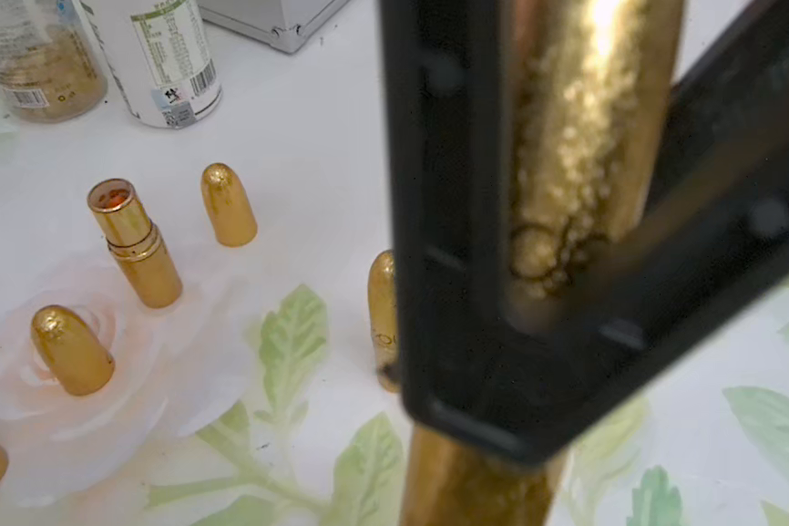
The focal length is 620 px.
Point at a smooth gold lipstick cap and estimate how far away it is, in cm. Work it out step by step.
Pixel: (66, 344)
Edge pixels: (41, 309), (99, 388)
Size in pixels = √((99 − 41)² + (388 − 309)²) = 98 px
Real size ≈ 3.9 cm
Distance = focal length × real size / size in pixels = 620 × 3.9 / 98 = 24.7 cm
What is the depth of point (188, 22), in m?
0.31
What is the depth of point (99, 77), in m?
0.34
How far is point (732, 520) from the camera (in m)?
0.23
